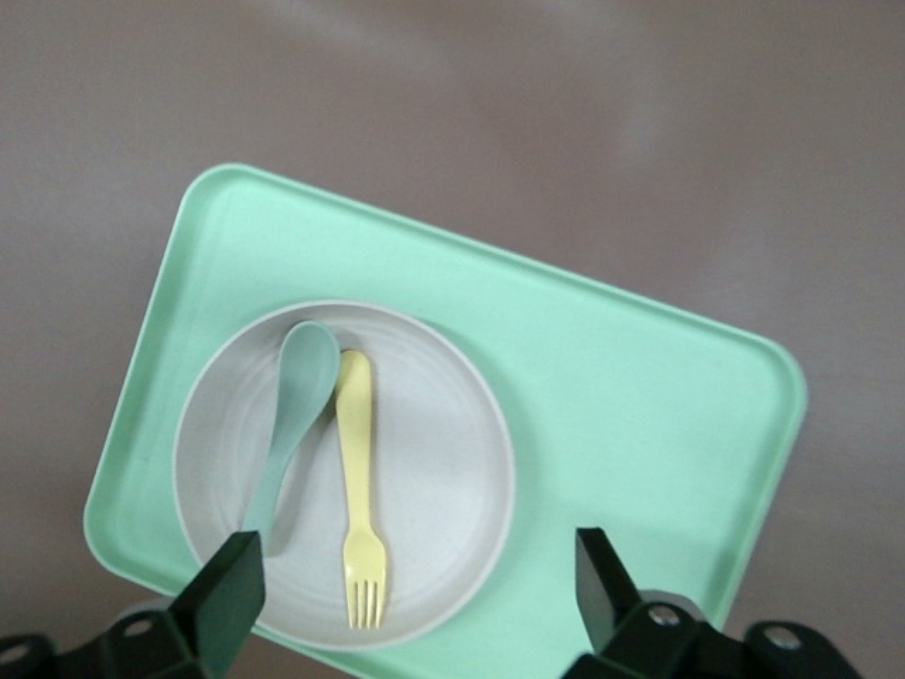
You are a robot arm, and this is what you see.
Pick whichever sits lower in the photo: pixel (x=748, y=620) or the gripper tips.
In the photo, pixel (x=748, y=620) appears lower than the gripper tips.
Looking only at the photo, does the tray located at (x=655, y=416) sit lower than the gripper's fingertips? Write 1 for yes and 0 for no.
0.
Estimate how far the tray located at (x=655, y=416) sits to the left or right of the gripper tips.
To line the gripper up with the tray located at (x=655, y=416), it needs to move 12.6 cm to the right.
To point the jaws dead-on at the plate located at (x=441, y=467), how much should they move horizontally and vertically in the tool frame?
The in-plane displacement from the gripper axis to the plate located at (x=441, y=467) amounts to 0.4 cm to the right and 3.2 cm down.
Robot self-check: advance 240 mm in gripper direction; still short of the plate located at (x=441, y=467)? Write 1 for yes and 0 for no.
0
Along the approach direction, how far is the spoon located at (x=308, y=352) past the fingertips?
The remaining forward travel before the fingers are even with the spoon located at (x=308, y=352) is 15.6 cm.
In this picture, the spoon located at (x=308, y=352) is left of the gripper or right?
Measured against the claw, the spoon located at (x=308, y=352) lies left.
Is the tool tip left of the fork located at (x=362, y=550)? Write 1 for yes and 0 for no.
0
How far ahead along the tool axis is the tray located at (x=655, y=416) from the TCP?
The forward offset of the tray located at (x=655, y=416) from the gripper's fingertips along the gripper's pointing direction is 14.8 cm.
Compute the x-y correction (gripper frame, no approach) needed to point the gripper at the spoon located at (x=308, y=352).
The alignment correction needed for the spoon located at (x=308, y=352) in the gripper's frame is 7.2 cm to the left and 3.6 cm up.
